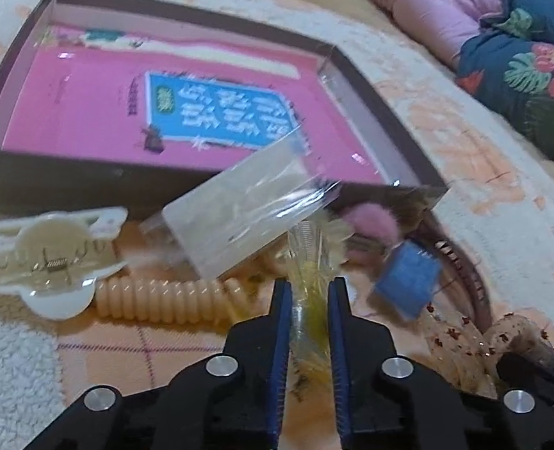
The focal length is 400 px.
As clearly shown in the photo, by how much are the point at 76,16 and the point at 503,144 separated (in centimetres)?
59.0

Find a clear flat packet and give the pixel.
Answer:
[244,205]

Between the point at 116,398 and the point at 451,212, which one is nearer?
the point at 116,398

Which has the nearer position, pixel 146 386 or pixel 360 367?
pixel 360 367

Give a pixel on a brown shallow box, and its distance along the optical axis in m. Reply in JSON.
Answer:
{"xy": [64, 178], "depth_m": 0.156}

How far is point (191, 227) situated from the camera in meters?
0.17

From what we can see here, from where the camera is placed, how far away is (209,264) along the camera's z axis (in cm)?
17.7

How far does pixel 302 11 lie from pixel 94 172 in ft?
1.80

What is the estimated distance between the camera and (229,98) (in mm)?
296

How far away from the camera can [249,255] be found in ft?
0.59

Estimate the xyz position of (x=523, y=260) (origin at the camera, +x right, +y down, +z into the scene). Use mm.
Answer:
(225, 37, 311)

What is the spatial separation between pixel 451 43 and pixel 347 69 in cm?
54.3

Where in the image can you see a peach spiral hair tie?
(166, 297)

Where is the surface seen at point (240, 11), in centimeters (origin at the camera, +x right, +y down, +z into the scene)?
(-5.0, -26.9, 44.7)

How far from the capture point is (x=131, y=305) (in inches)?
5.82

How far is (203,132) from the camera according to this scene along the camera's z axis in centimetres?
25.8

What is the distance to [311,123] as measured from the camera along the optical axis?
329 millimetres

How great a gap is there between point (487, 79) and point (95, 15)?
2.306 ft

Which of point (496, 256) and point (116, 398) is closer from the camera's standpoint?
point (116, 398)

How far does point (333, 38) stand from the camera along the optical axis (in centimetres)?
53.4
